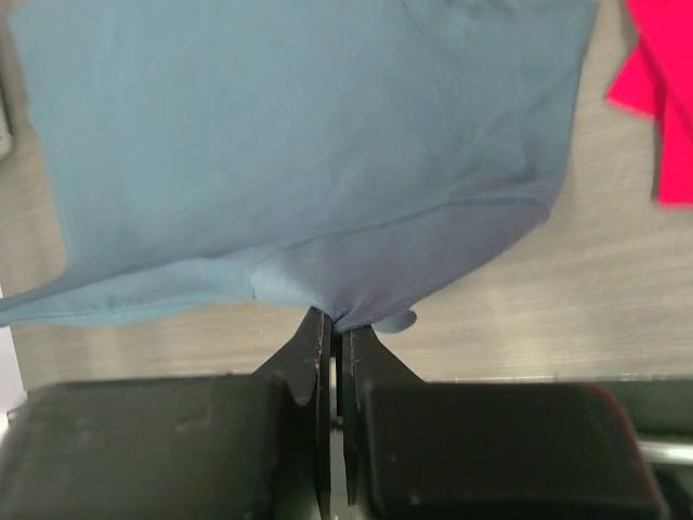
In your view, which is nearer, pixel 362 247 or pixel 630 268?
pixel 630 268

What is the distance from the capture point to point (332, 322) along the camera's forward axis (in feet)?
0.382

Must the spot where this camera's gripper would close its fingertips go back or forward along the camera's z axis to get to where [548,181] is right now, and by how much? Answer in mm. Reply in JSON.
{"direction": "forward", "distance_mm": 121}

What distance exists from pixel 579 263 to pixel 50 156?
0.635 m

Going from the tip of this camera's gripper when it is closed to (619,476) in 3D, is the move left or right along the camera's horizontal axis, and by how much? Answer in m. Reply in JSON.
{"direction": "right", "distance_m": 0.022}

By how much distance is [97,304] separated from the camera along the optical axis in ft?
1.777

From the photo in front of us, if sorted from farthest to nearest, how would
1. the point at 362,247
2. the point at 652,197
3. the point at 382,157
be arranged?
1. the point at 362,247
2. the point at 382,157
3. the point at 652,197

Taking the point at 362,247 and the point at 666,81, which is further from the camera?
the point at 362,247

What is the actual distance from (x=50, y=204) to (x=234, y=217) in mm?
342

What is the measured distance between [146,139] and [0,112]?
31.8 centimetres

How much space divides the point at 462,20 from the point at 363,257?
0.186 m

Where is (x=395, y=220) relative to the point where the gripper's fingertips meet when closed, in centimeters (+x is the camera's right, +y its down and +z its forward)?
(4.0, -4.8, 18.1)

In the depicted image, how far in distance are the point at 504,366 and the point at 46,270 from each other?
630 millimetres

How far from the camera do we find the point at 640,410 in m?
0.263

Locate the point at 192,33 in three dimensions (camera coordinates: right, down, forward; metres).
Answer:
(-0.151, -0.219, 0.406)

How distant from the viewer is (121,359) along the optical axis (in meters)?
0.539

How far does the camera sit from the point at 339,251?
0.362 m

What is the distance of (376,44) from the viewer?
12.47 inches

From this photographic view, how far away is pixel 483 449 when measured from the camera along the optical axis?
0.031 m

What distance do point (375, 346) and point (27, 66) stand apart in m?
0.690

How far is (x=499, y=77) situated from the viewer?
278 mm

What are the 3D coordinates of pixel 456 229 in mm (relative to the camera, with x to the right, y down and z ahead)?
(78, -22, 305)

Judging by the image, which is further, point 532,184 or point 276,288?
point 276,288

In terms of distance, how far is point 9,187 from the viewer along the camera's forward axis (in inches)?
24.77

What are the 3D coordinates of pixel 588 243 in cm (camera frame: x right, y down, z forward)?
(15.1, -1.0, 26.5)

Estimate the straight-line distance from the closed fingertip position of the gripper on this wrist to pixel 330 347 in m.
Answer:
0.050

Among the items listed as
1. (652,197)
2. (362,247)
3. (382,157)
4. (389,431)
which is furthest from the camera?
(362,247)
